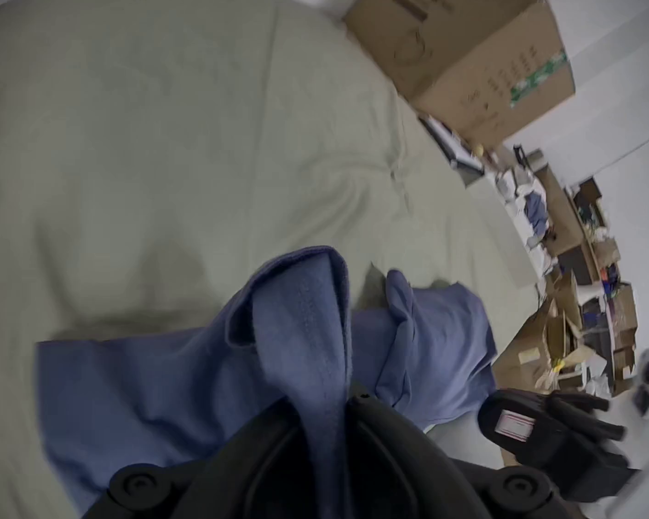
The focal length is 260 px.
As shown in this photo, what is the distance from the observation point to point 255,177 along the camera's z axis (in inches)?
8.94

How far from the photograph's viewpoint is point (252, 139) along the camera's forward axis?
0.797ft

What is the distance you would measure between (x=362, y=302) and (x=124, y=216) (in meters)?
0.212

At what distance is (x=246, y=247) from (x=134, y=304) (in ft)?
0.305

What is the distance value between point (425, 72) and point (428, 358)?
0.666 meters

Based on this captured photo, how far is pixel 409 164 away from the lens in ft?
1.328

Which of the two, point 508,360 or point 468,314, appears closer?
point 468,314

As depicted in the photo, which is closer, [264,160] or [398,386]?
[398,386]

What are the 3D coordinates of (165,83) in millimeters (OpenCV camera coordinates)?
(-176, -196, 211)

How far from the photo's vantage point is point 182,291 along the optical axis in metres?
0.158

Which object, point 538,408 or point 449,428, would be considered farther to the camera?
point 449,428

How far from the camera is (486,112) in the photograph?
626 mm

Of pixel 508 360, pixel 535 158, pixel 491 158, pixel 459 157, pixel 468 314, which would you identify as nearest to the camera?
pixel 468 314

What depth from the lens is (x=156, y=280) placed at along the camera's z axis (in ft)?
0.496

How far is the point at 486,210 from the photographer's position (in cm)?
51.9

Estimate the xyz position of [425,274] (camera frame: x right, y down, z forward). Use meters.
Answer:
(0.125, 0.019, 0.310)

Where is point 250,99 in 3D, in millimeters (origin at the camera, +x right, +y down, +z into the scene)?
(-88, -191, 267)

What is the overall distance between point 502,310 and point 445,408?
0.970 ft

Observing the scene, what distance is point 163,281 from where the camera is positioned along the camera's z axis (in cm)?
15.4

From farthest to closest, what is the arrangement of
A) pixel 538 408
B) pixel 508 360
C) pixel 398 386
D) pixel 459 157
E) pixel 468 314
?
pixel 508 360 → pixel 459 157 → pixel 468 314 → pixel 398 386 → pixel 538 408

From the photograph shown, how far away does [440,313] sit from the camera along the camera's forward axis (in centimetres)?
24.5

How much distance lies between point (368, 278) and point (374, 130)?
0.267 metres

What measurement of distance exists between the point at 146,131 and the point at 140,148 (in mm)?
22
